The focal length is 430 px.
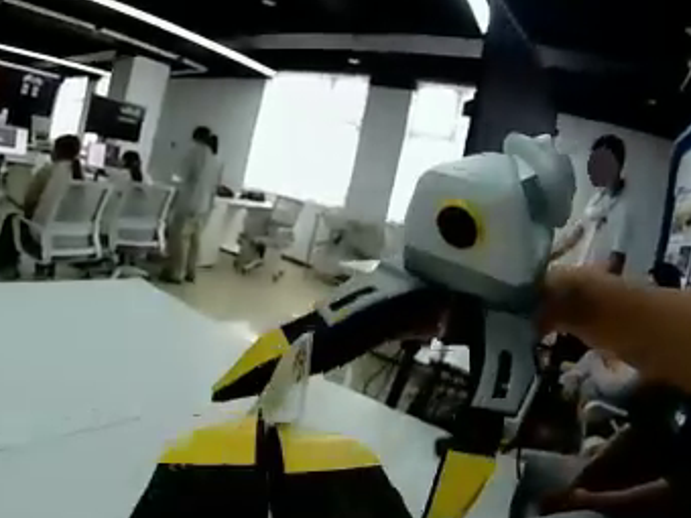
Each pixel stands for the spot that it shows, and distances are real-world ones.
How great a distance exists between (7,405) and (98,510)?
0.250 meters

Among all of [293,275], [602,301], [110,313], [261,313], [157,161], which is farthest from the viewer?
[157,161]

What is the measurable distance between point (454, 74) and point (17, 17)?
19.745 ft

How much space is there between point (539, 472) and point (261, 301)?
3195 millimetres

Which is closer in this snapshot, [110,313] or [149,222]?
[110,313]

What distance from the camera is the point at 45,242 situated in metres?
2.193

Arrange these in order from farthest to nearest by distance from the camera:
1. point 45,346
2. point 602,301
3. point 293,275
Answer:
point 293,275, point 45,346, point 602,301

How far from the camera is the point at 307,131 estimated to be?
18.696 ft

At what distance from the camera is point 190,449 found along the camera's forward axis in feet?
0.274

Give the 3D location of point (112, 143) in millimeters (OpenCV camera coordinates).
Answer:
(-2092, -1041, 3394)

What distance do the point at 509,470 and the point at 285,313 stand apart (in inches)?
126.82

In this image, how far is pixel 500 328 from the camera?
0.679 feet

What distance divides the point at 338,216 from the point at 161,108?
11.780ft

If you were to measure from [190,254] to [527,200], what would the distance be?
397.7 cm

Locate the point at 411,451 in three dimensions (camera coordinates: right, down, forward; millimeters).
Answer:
(132, 352, 731)

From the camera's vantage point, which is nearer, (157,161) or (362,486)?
(362,486)

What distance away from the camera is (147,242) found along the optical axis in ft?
10.481

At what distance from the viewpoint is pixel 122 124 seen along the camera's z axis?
3.346 m

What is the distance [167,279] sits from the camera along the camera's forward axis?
12.459 feet

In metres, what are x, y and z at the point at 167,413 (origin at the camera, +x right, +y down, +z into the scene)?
(-0.284, 0.264, 0.641)

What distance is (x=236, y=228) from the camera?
5034mm

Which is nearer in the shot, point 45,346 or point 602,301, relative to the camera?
point 602,301

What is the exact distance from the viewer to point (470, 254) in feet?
0.670
